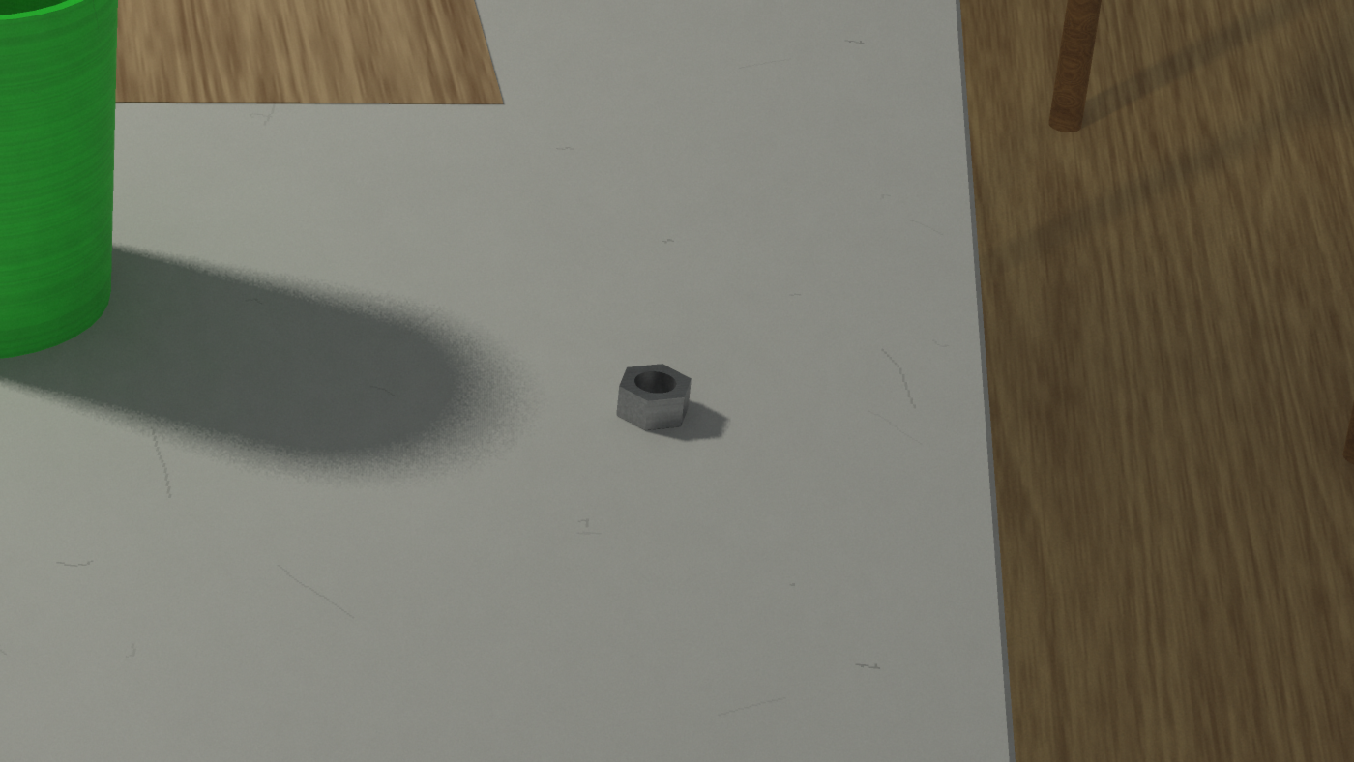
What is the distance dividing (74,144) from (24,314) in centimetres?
5.3

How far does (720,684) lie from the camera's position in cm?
109.0

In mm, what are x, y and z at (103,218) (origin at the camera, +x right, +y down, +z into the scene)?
(-167, -47, 1207)

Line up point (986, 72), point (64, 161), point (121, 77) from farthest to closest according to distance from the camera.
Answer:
point (986, 72)
point (121, 77)
point (64, 161)

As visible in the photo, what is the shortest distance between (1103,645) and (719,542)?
1709 millimetres

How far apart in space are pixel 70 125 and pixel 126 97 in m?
0.171

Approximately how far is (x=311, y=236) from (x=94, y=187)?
0.100 m

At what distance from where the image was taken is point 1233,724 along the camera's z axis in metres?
2.762

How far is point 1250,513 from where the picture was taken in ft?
9.820

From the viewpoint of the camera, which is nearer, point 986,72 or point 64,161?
point 64,161

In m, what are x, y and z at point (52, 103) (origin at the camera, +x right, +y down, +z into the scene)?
(-0.176, -0.078, 1.165)

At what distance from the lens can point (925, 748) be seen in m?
1.073

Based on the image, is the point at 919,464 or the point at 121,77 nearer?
the point at 919,464

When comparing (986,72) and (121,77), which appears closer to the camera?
(121,77)

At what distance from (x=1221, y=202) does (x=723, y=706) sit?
2376mm

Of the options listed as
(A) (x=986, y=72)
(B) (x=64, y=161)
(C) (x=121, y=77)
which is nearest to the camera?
(B) (x=64, y=161)

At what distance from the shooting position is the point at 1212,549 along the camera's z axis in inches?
116.02

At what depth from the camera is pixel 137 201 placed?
1.286 m

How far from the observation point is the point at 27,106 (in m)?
1.160

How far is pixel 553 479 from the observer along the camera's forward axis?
116.9cm

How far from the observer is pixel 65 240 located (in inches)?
46.92

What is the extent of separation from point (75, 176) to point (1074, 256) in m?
2.175

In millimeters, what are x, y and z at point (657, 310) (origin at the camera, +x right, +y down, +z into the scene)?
(-6, -21, 1257)
